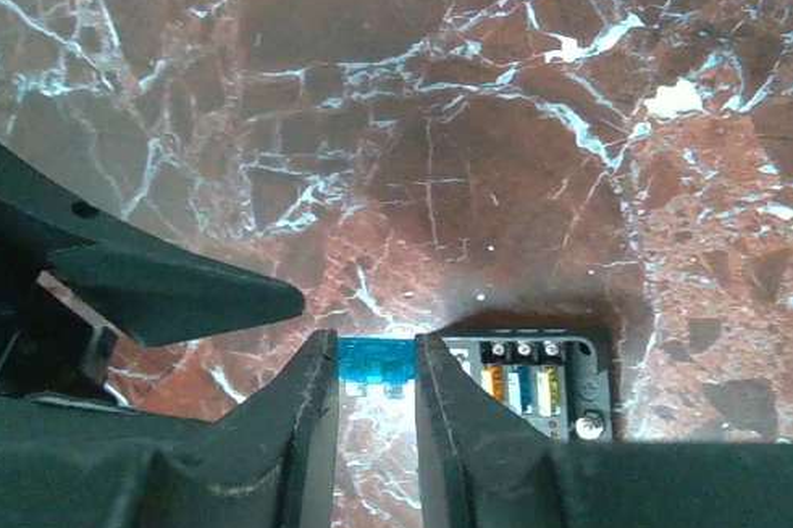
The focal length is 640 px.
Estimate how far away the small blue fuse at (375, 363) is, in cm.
13.6
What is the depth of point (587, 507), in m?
0.03
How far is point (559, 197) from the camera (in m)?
0.29
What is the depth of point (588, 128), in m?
0.28
